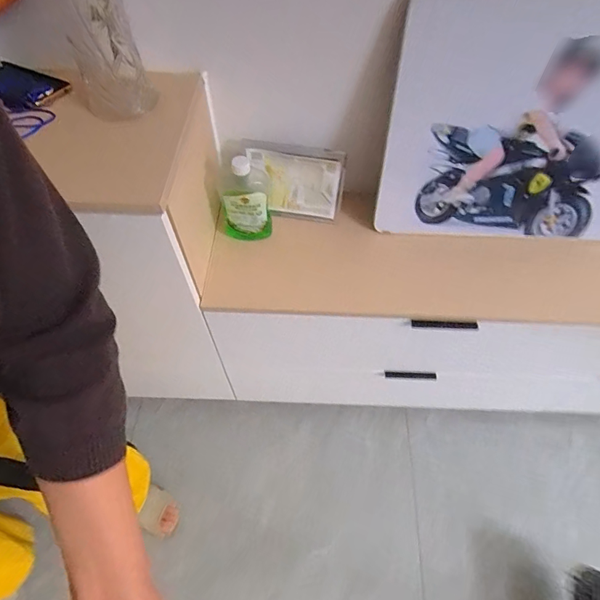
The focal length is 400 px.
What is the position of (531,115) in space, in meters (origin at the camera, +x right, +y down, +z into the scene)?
(0.365, -0.291, 0.617)

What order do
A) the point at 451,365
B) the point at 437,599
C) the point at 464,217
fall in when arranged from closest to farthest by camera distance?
the point at 464,217 < the point at 451,365 < the point at 437,599

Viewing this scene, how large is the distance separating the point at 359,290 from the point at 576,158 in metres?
0.436

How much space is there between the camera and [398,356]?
881 millimetres

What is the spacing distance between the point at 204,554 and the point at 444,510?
2.127 feet

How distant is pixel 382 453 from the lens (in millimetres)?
1171

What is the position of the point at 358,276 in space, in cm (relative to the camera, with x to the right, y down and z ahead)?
(11.9, -4.8, 81.1)

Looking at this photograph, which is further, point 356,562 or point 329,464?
point 329,464

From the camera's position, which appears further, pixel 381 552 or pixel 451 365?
pixel 381 552

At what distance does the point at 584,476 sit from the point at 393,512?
548 millimetres

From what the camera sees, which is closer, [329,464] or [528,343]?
[528,343]

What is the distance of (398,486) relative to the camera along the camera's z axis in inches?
44.86

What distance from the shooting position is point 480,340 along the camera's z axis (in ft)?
2.594

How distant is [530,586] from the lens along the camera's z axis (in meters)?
1.031

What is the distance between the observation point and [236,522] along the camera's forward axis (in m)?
1.098

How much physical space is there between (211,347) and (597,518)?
1.135 metres

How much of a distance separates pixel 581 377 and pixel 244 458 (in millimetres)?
890

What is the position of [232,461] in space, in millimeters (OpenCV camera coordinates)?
(-194, 464, 1175)

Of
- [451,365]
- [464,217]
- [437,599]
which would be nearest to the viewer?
[464,217]

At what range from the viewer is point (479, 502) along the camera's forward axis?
1126mm

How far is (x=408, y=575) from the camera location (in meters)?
1.035

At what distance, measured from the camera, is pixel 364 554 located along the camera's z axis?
1072mm

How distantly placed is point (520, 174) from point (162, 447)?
110.0cm
